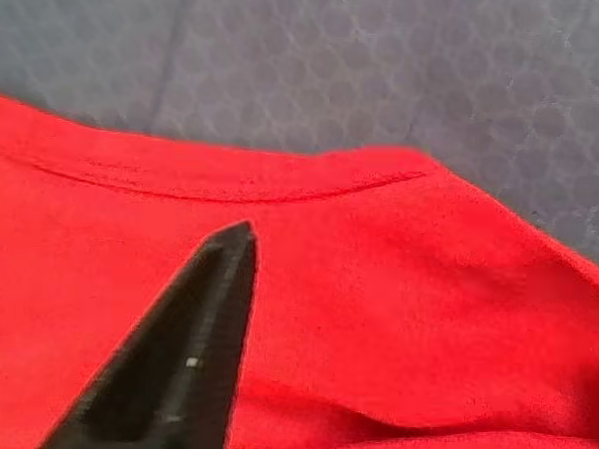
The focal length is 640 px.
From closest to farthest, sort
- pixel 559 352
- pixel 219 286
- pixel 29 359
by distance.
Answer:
pixel 219 286 → pixel 559 352 → pixel 29 359

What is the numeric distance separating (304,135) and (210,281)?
0.065m

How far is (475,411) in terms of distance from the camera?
0.434 ft

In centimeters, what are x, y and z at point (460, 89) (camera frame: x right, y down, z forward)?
(3.5, -2.9, 13.6)

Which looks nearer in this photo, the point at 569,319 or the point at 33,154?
the point at 569,319

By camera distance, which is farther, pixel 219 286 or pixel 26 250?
pixel 26 250

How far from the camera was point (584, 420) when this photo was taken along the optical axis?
4.91 inches

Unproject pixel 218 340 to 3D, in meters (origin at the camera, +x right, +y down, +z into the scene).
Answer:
(-0.010, 0.016, 0.088)

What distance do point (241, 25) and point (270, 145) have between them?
29 millimetres

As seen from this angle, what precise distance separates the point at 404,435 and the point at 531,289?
0.043 m

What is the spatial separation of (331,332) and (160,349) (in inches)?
2.61

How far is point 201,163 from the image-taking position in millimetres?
159

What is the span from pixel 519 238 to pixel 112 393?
0.084 meters

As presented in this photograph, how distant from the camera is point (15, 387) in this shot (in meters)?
0.175

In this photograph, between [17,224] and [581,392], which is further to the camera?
[17,224]

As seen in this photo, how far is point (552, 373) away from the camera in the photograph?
128 mm

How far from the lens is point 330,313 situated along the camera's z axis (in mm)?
144

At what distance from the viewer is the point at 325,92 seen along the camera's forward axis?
0.148m

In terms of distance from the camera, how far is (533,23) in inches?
5.07

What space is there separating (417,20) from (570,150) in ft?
0.141

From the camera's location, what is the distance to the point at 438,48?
0.137m

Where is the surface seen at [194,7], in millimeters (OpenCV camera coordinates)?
(-24, -51, 159)

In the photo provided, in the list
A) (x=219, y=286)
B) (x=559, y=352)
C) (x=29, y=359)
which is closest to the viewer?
(x=219, y=286)
